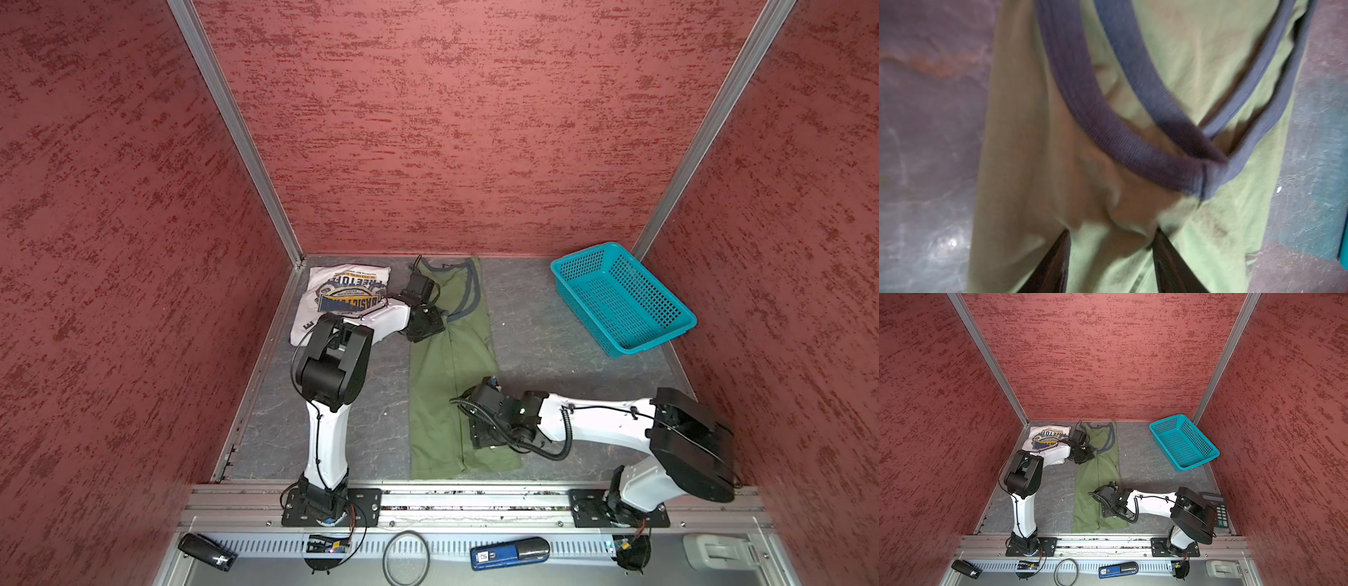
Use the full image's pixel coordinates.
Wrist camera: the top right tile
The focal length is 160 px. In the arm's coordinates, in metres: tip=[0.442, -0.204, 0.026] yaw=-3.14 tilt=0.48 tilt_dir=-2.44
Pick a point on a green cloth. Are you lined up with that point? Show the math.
Green cloth: at (1031, 127)
Where the gripper would land: (1110, 239)
Offset right in the image ≈ -0.037 m
Offset up in the image ≈ 0.060 m
Image right, in the arm's axes = (cos(yaw), sin(yaw)) = (cos(-3.14), sin(-3.14)) = (-1.000, -0.002)
Image up, in the arm's axes = (-sin(yaw), cos(yaw)) = (0.002, -1.000)
Move = offset right × image right + offset up × image up = -0.037 × (-1.000, -0.002) + 0.060 × (0.002, -1.000) = (0.037, -0.060) m
Goal = tip + move = (0.442, -0.204) + (0.037, -0.060) = (0.479, -0.264) m
Distance to move = √(0.037² + (-0.060)²) = 0.070 m
Lined up (within 0.02 m)? 0.070 ≥ 0.02, so no
